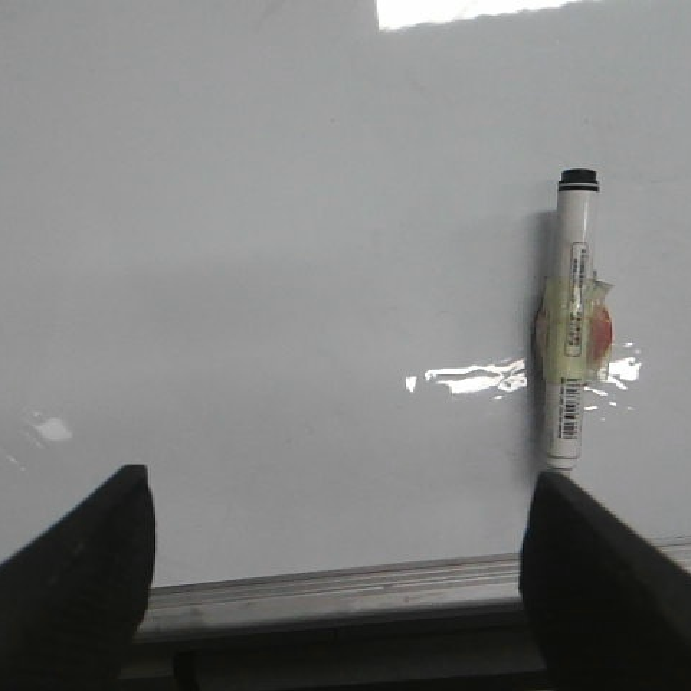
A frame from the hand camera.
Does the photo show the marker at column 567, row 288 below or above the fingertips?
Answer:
The marker at column 567, row 288 appears above the fingertips in the photo.
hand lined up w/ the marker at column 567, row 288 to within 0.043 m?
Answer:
No
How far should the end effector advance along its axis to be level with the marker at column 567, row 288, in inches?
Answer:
I'd say 6 in.
